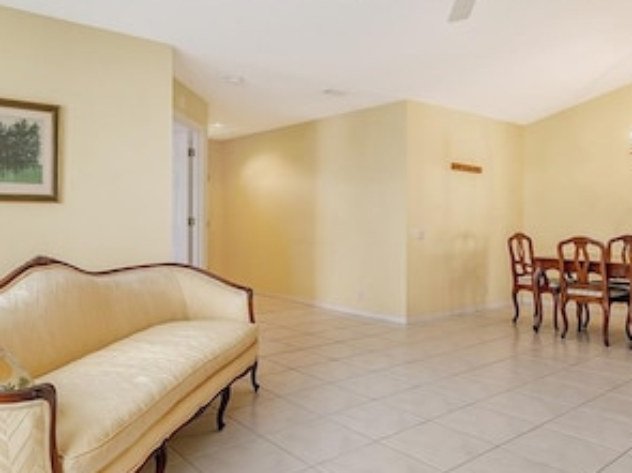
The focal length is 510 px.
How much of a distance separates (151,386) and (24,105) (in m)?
2.11

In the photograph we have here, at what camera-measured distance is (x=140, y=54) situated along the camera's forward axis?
366 cm

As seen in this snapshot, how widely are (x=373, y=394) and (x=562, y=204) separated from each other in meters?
4.78

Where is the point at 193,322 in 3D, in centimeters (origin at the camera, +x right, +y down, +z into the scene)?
(-84, 56, 350)

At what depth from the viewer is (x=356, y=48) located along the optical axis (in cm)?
432

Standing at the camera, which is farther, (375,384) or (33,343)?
(375,384)

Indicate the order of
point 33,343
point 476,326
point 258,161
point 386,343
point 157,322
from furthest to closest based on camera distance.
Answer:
point 258,161 > point 476,326 > point 386,343 > point 157,322 > point 33,343

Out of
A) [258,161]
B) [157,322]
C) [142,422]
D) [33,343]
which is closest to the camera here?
[142,422]

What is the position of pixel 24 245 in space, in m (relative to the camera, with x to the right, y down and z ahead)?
(-1.92, 0.05, 3.23)

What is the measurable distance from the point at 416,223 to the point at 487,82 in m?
1.71

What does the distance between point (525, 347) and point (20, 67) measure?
4.79 m

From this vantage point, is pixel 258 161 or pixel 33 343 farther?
pixel 258 161

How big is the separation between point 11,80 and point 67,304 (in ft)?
5.01

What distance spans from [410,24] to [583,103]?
3.97 meters

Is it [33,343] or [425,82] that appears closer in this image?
[33,343]

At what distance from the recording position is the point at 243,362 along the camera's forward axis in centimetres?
329

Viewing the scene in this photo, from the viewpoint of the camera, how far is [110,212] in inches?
142

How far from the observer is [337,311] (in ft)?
21.6

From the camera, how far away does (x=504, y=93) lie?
6.00 metres

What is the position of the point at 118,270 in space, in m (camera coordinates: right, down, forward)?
(-1.34, 0.22, 3.40)

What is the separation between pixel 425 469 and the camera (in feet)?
8.73

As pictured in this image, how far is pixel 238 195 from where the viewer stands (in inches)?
310

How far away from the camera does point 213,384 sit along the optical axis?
2826 mm
